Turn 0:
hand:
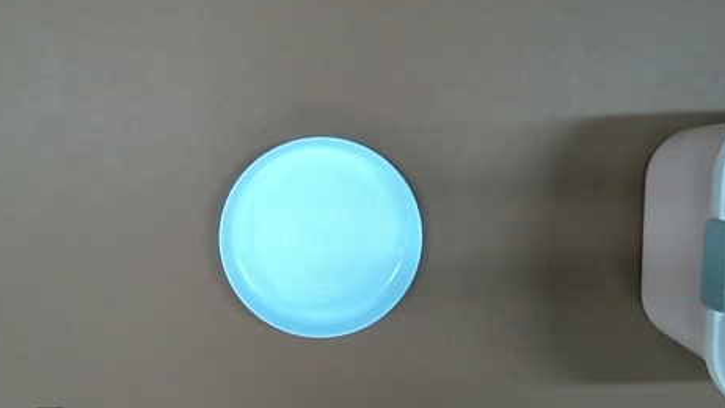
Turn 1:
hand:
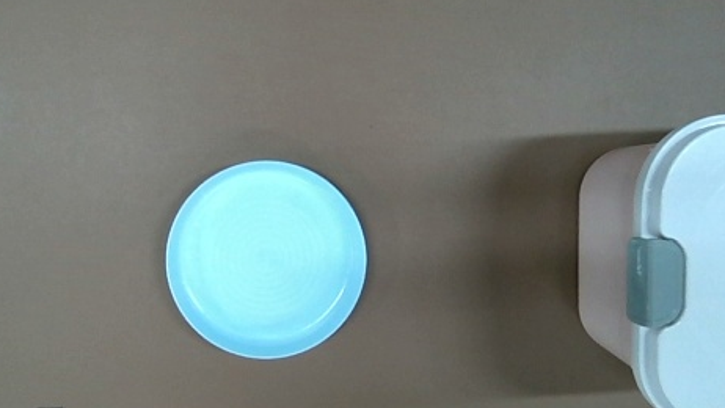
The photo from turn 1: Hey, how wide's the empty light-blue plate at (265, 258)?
18.9 centimeters
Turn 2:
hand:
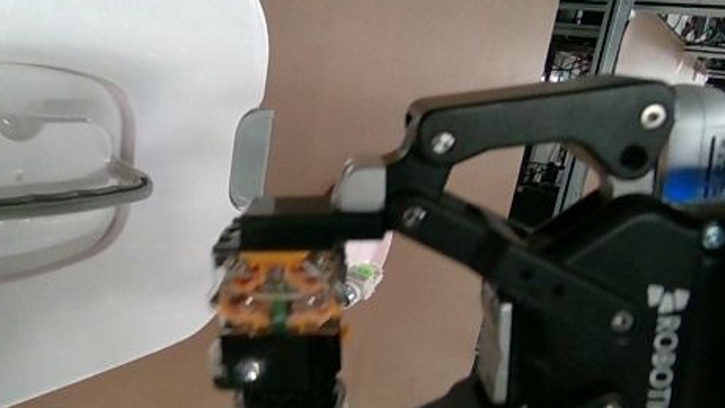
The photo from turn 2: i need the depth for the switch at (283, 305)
16.8 centimeters
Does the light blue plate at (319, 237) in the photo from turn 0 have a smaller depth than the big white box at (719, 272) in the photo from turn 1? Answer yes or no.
no
